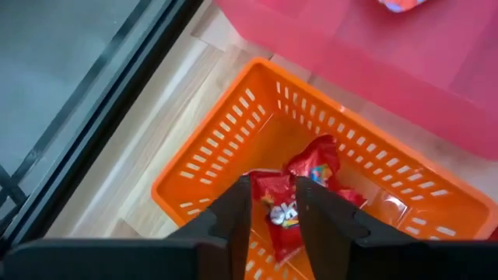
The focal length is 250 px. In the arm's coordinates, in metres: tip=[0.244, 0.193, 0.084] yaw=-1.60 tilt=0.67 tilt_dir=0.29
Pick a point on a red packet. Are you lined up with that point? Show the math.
Red packet: at (282, 218)
Going straight down, the gripper lands at: (290, 196)
Offset right in the picture ≈ -0.008 m
Offset up in the picture ≈ -0.013 m
Picture right, in the arm's axes = (cos(yaw), sin(yaw)) = (cos(-1.60), sin(-1.60)) = (-0.029, -1.000)
Picture up, in the arm's axes = (-sin(yaw), cos(yaw)) = (1.000, -0.029)
Move = offset right × picture right + offset up × picture up = -0.008 × (-0.029, -1.000) + (-0.013) × (1.000, -0.029) = (-0.013, 0.008) m
Goal = tip + move = (0.244, 0.193) + (-0.013, 0.008) = (0.231, 0.201) m
Length of the move = √((-0.013)² + 0.008²) = 0.015 m
Lined up (within 0.02 m)? 0.015 < 0.02, so yes
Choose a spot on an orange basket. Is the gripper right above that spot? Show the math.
Orange basket: at (201, 168)
Going straight down, the gripper lands at: (290, 196)
Offset right in the picture ≈ -0.062 m
Offset up in the picture ≈ 0.021 m
Picture right, in the arm's axes = (cos(yaw), sin(yaw)) = (cos(-1.60), sin(-1.60)) = (-0.029, -1.000)
Picture up, in the arm's axes = (-sin(yaw), cos(yaw)) = (1.000, -0.029)
Move = offset right × picture right + offset up × picture up = -0.062 × (-0.029, -1.000) + 0.021 × (1.000, -0.029) = (0.023, 0.061) m
Goal = tip + move = (0.244, 0.193) + (0.023, 0.061) = (0.267, 0.254) m
Length of the move = √(0.023² + 0.061²) = 0.065 m
Lined up (within 0.02 m)? 0.065 ≥ 0.02, so no
